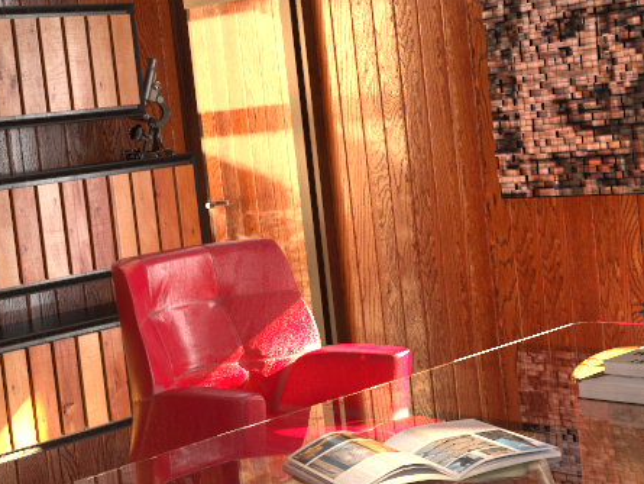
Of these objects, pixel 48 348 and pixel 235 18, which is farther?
pixel 235 18

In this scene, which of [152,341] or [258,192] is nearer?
[152,341]

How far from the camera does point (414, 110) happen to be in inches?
199

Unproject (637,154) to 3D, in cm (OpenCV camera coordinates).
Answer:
(104, -29, 430)

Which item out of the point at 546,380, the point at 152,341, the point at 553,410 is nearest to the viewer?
the point at 553,410

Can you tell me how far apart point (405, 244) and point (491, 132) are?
2.11 ft

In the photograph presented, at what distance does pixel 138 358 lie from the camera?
10.8 ft

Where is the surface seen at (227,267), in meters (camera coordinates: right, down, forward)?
(-0.27, 0.07, 3.67)

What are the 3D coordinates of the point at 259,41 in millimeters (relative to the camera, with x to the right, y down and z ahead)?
(-270, -868, 5528)

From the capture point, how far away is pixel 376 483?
2.20 metres

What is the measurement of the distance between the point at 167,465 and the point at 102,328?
1.84 meters

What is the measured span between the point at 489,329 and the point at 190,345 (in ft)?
5.54

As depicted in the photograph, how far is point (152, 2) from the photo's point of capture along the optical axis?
483cm

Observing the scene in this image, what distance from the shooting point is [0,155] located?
4.38m

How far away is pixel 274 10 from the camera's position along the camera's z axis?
5455mm

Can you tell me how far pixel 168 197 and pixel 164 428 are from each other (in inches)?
55.9

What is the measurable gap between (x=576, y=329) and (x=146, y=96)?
183 centimetres

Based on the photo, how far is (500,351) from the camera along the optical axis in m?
3.34

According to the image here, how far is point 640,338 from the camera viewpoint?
10.9 feet

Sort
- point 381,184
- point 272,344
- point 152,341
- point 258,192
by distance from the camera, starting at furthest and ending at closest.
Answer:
point 258,192, point 381,184, point 272,344, point 152,341

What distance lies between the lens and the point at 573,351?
3.25 meters

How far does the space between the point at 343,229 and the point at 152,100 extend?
1.21 metres

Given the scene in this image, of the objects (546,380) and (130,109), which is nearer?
(546,380)
